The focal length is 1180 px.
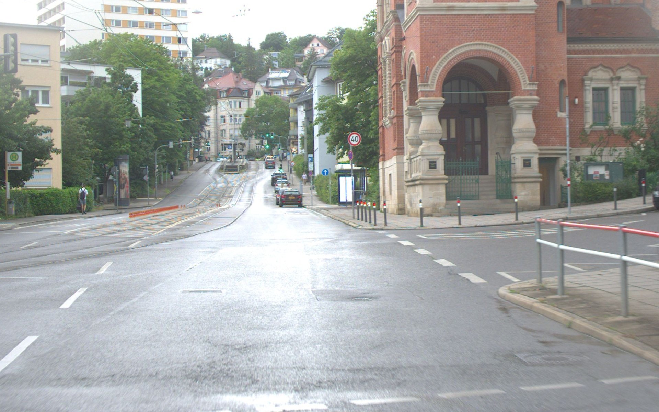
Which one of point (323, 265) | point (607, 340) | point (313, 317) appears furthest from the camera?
point (323, 265)

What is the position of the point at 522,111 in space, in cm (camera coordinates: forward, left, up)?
(4865, -809, 370)

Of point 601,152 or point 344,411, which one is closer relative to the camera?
point 344,411

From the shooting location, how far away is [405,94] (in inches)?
2133

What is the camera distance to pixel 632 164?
43.5 metres

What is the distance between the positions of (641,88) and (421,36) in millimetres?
11887

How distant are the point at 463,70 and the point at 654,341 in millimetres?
38995

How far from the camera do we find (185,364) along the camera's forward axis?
33.0 ft

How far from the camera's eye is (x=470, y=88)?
45196mm

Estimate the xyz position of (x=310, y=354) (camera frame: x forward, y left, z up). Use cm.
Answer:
(1071, 15, -138)

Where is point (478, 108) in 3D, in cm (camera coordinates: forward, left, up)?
(4921, -634, 389)

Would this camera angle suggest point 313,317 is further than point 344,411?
Yes

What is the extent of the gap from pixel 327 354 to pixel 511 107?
3915 centimetres

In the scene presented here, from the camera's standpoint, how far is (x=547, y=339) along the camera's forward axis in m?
11.7

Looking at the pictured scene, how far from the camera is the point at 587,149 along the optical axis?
4921 cm

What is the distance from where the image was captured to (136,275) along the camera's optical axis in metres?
19.4

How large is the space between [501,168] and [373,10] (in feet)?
82.0

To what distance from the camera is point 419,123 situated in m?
52.7

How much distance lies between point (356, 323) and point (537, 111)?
33321 millimetres

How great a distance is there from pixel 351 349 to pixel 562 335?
2.44 meters

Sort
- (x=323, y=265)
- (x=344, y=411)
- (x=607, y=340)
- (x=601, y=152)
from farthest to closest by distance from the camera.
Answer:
(x=601, y=152)
(x=323, y=265)
(x=607, y=340)
(x=344, y=411)

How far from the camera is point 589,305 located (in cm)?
1385

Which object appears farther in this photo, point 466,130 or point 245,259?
point 466,130
